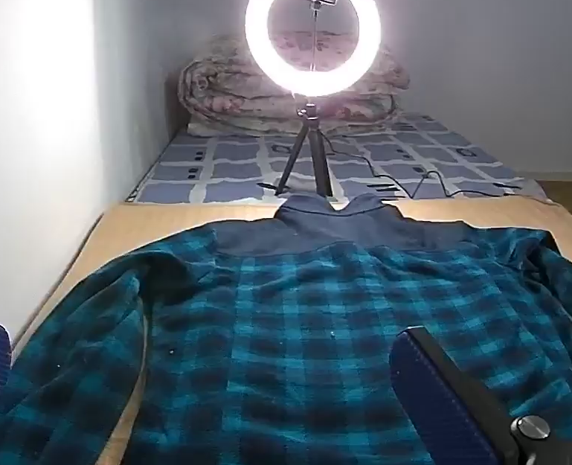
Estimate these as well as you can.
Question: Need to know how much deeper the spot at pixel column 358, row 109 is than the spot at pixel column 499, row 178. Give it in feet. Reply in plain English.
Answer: Along the optical axis, the spot at pixel column 358, row 109 is offset behind the spot at pixel column 499, row 178 by 1.0 ft.

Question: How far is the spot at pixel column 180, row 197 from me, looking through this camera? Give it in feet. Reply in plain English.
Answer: The estimated depth of the spot at pixel column 180, row 197 from the camera is 3.1 ft.

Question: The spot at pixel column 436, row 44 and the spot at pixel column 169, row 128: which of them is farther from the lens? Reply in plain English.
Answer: Checking the spot at pixel column 436, row 44 against the spot at pixel column 169, row 128, the farther from the camera turns out to be the spot at pixel column 436, row 44.

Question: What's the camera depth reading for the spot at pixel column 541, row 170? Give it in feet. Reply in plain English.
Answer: The estimated depth of the spot at pixel column 541, row 170 from the camera is 6.9 ft.

